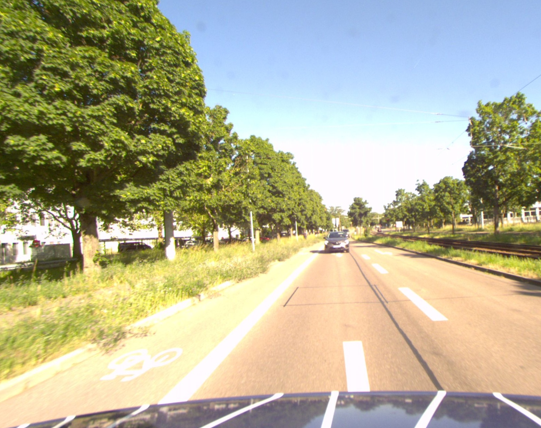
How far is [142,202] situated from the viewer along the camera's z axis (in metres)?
11.6

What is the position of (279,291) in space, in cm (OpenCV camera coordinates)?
(33, 220, 900)

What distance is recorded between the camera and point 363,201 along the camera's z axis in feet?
183

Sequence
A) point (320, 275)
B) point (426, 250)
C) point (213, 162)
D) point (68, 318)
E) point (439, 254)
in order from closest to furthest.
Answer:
point (68, 318) → point (320, 275) → point (439, 254) → point (426, 250) → point (213, 162)

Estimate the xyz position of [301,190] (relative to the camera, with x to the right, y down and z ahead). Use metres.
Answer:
(4.97, -3.33, 46.17)

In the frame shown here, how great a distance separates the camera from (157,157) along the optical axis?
11195 millimetres

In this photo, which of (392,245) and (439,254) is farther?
(392,245)

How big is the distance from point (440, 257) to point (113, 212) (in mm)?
14373

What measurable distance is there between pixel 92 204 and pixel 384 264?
37.8ft

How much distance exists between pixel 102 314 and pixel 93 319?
0.14 m

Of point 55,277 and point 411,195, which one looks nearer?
point 55,277

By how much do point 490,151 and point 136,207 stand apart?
27.5 metres

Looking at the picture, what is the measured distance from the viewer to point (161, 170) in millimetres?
12680

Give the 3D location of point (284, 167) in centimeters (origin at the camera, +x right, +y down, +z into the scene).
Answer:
(190, -494, 3491)

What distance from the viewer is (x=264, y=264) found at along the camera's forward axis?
1271 centimetres

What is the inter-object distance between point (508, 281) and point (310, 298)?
5.54 m

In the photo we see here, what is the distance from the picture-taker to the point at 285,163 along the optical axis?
37.9m

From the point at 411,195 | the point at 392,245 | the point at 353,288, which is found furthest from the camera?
the point at 411,195

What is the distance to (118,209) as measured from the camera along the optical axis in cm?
1233

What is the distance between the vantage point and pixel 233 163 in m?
25.7

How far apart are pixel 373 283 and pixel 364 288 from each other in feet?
3.04

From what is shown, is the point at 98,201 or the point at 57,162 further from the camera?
the point at 98,201

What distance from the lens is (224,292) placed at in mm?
8054
